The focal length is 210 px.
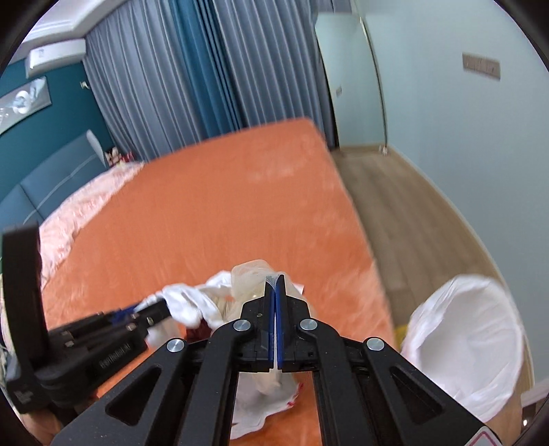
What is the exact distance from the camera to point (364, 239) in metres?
0.449

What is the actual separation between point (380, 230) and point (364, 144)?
3.900 feet

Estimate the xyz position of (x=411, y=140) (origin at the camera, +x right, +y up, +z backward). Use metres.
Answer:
(1.047, 0.693, -1.285)

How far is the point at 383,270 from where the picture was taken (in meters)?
0.886

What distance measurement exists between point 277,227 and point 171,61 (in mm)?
1998

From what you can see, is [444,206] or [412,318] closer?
[412,318]

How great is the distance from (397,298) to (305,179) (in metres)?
0.628

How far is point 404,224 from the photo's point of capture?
1060mm

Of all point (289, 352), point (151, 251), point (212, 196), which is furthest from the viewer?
point (212, 196)

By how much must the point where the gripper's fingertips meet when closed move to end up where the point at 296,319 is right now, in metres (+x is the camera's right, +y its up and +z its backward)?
(0.008, -0.003, 0.040)

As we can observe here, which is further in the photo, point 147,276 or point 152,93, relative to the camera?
point 152,93

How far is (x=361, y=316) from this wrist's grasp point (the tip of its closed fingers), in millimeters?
245

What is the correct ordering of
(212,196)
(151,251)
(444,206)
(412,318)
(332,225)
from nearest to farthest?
(412,318)
(332,225)
(151,251)
(212,196)
(444,206)

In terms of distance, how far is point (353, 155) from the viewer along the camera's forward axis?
182.0 cm

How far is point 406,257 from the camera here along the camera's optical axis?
35.55 inches

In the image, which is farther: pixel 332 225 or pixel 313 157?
pixel 313 157

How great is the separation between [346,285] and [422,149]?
55.48 inches

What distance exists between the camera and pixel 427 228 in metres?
0.991

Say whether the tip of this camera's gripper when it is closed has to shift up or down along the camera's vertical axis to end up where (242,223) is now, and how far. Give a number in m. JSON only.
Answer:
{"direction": "up", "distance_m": 0.057}

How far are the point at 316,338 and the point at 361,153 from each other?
2.076 metres

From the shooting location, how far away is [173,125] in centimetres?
176.3

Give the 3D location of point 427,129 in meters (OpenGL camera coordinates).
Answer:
(1.007, 0.672, -1.024)

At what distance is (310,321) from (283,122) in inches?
57.75

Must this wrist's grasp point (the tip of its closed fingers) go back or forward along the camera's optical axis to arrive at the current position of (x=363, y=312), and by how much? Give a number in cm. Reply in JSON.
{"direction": "forward", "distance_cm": 18.1}

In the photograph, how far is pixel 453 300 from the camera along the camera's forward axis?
0.253 meters

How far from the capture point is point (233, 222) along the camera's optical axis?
579 mm

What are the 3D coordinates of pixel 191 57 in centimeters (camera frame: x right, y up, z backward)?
(-74.6, 154.2, -130.8)
